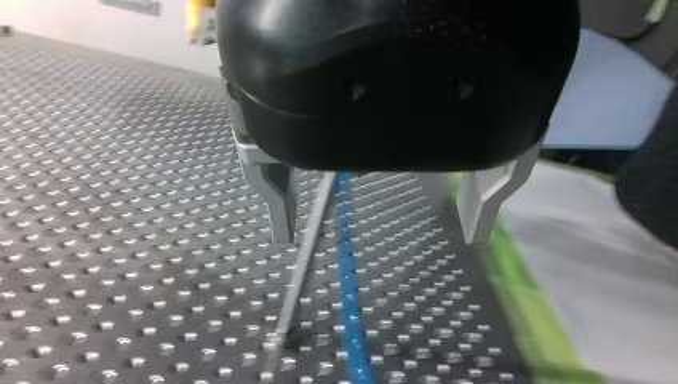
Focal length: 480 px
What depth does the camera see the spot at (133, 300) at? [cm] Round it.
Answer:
roughly 26 centimeters
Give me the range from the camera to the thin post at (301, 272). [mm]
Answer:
roughly 239 millimeters
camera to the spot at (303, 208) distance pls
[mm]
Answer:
roughly 388 millimeters
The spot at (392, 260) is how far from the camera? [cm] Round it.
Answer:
roughly 36 centimeters
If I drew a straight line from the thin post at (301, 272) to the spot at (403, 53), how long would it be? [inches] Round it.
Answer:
roughly 7 inches
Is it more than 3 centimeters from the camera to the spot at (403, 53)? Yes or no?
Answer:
yes
